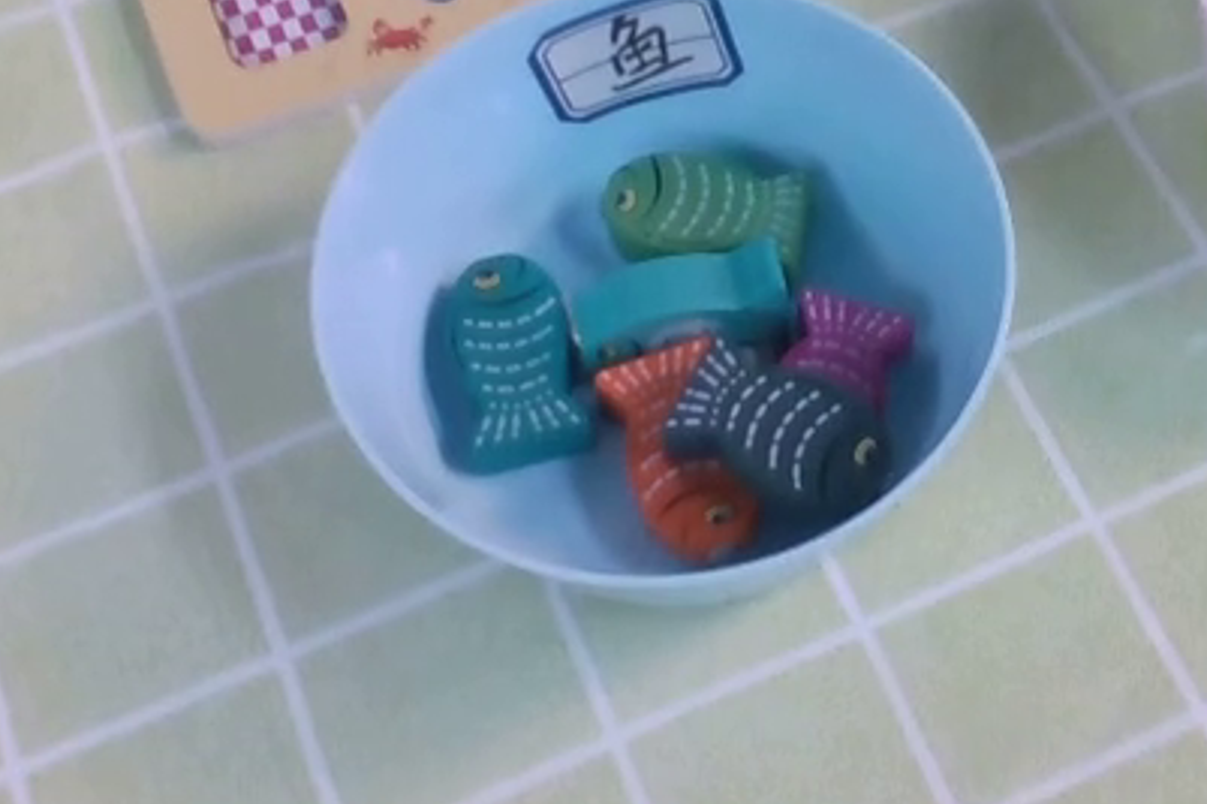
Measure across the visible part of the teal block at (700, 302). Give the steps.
True span: about 3.8 cm
Endpoints: (576, 324), (787, 287)
Span in pixels = sqrt((787 - 576)^2 + (324 - 287)^2) = 214 px
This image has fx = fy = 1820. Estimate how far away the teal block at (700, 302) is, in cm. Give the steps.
Distance from the camera = focal length * true span / span in pixels = 1820 * 3.8 / 214 = 32.3 cm
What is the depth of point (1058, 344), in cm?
34.2
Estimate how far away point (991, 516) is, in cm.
32.6
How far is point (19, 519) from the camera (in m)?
0.323
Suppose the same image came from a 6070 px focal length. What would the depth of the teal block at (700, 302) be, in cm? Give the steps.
Distance from the camera = focal length * true span / span in pixels = 6070 * 3.8 / 214 = 107.8 cm
